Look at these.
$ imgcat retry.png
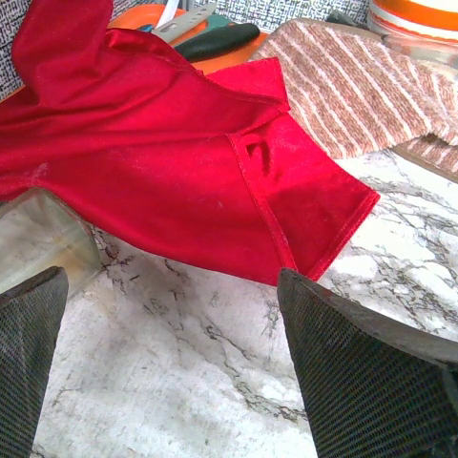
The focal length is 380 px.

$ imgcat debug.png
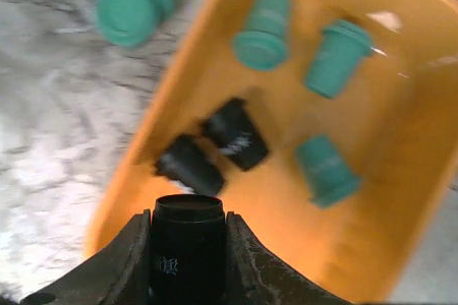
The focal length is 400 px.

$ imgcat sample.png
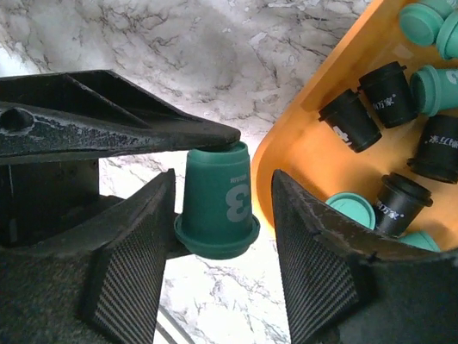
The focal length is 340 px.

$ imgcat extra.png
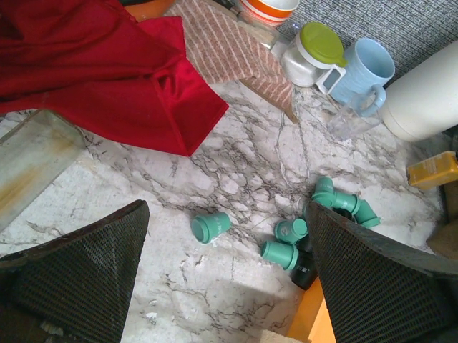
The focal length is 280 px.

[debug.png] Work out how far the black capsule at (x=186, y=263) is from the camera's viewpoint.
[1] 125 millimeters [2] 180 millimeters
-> 1
